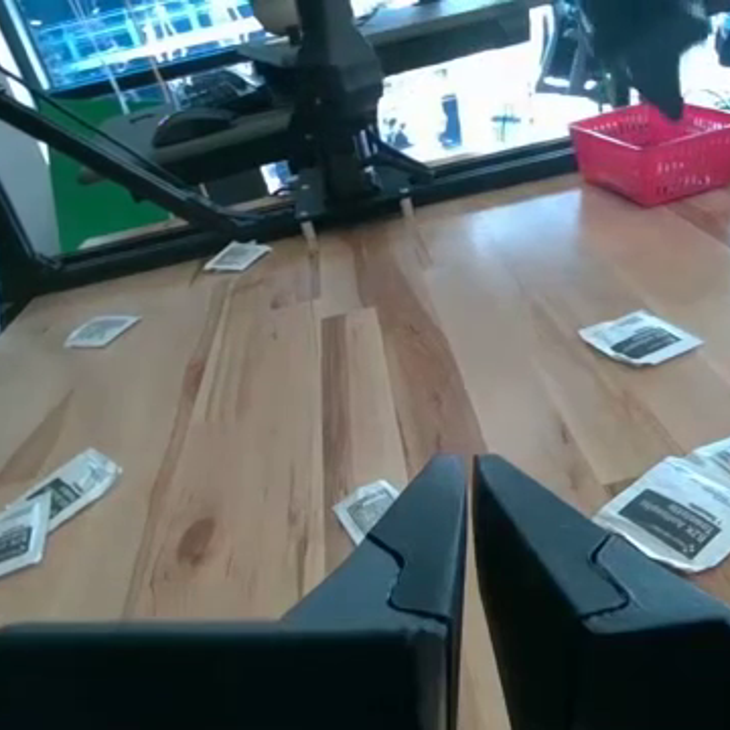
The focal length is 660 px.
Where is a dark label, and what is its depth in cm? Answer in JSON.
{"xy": [668, 518], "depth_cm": 27.8}
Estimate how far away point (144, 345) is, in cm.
53.9
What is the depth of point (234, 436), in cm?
39.7
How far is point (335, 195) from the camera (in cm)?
69.3
